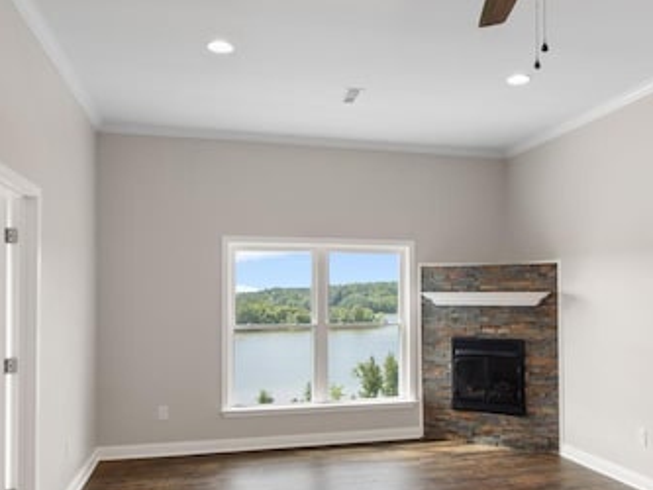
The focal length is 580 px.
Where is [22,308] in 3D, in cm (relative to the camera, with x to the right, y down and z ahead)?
(-168, 37, 337)

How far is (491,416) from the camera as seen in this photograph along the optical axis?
18.0 ft

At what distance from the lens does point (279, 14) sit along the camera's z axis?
134 inches

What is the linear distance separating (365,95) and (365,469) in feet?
9.94

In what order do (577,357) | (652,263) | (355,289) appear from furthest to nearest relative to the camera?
(355,289) > (577,357) > (652,263)

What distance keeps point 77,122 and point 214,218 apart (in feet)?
4.74

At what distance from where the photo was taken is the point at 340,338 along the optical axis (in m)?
5.88

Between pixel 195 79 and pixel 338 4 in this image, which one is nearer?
pixel 338 4

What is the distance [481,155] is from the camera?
628cm

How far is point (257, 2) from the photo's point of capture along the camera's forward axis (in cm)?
328

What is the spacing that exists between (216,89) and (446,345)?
324 centimetres

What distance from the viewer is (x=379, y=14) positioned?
3.37m

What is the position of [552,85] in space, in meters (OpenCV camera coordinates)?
(1.69, -1.18, 4.37)

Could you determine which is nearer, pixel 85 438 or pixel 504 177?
pixel 85 438

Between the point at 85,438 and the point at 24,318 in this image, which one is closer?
the point at 24,318

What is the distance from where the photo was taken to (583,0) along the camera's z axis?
3.14 meters

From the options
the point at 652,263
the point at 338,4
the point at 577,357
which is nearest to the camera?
the point at 338,4

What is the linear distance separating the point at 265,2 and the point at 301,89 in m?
1.27

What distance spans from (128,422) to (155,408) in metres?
0.26

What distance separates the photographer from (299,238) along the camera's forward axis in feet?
19.0

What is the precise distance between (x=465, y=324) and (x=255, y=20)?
355cm

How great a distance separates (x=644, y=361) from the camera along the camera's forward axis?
414cm

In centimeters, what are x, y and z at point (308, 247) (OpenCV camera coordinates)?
(-16, 5, 592)
